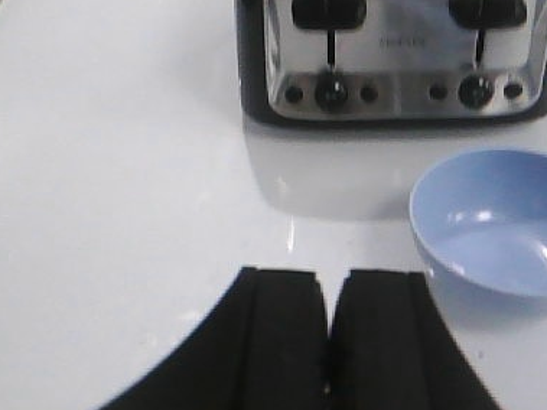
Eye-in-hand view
Which has the larger distance to the camera, point (221, 386) or point (273, 204)? Answer in JSON.
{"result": "point (273, 204)"}

Which has the larger distance to the camera, point (282, 319) or point (142, 249)? Answer in JSON.
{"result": "point (142, 249)"}

Which has the larger distance to the camera, point (113, 75) or point (280, 348)? Answer in JSON.
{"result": "point (113, 75)"}

Determine whether point (456, 394) is located at a distance greater than 200 millimeters from the camera. Answer in JSON.
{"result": false}

Give me the direct distance from point (142, 249) to point (282, 319). (in mm) Answer in JSON.
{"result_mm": 425}

